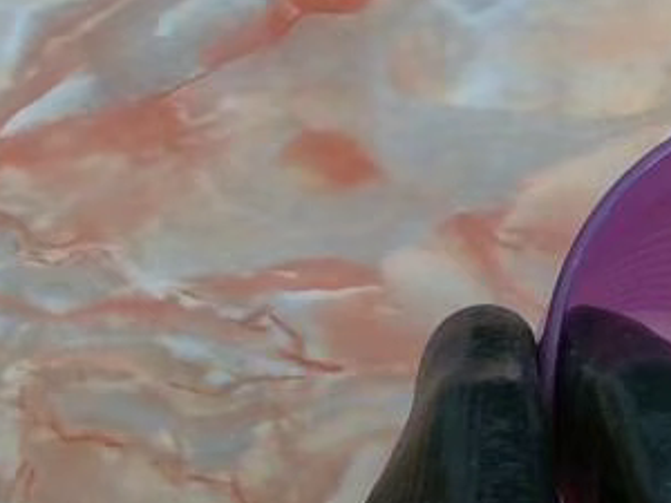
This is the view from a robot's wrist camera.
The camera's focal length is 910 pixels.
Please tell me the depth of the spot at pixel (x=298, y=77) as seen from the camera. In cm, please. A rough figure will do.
27 cm

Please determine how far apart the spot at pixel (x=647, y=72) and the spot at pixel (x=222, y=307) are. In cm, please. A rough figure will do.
14 cm

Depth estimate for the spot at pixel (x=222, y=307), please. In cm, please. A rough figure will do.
22 cm

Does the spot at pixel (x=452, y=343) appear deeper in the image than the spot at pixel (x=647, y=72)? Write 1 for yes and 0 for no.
0

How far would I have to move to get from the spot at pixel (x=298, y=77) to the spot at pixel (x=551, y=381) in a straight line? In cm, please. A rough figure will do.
19 cm

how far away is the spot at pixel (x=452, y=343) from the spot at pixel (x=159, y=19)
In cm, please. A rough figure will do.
23 cm

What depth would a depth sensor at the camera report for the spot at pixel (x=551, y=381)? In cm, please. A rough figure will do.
9 cm

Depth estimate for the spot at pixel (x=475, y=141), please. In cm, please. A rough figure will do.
25 cm

